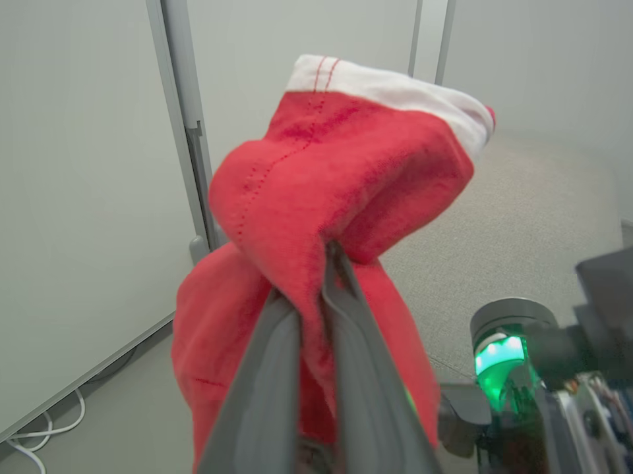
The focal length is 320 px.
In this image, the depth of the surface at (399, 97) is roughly 4.1 in.
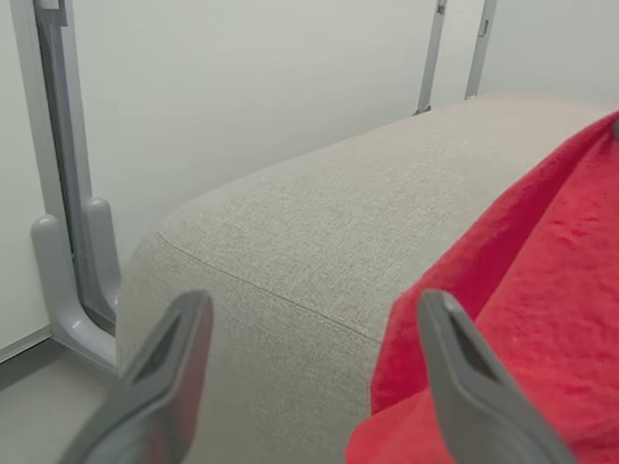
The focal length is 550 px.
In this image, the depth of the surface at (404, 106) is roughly 58.8 in.
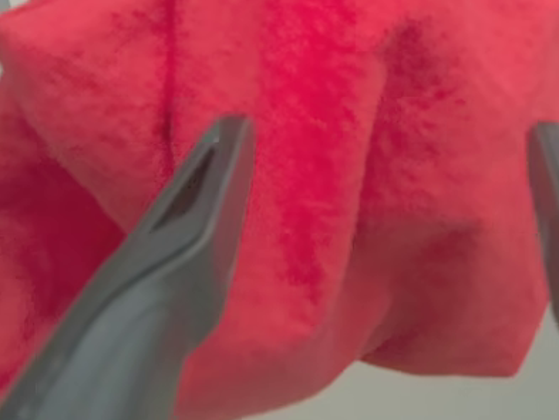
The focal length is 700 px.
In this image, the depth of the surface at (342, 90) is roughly 4.3 in.
